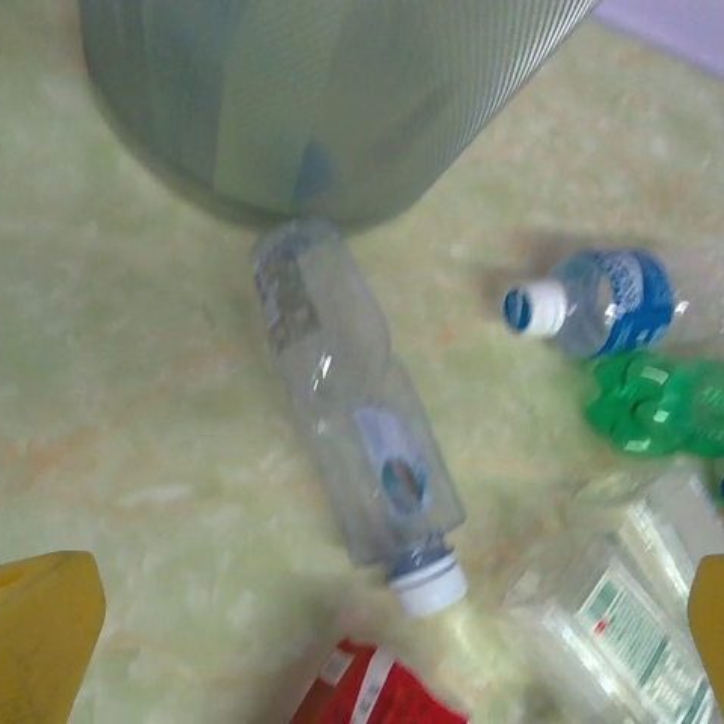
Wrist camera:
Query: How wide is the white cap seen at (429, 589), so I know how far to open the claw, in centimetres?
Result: 2.0 centimetres
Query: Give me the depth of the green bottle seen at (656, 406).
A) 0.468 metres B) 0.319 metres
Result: B)
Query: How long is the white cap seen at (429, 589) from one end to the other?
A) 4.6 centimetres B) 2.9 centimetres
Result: B)
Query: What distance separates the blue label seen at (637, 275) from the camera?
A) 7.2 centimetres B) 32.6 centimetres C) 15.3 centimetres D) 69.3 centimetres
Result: B)
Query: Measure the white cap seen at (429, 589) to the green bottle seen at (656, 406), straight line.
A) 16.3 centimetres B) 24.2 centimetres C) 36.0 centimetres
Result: A)
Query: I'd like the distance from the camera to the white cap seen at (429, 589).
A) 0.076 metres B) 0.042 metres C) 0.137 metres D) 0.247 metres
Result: D)
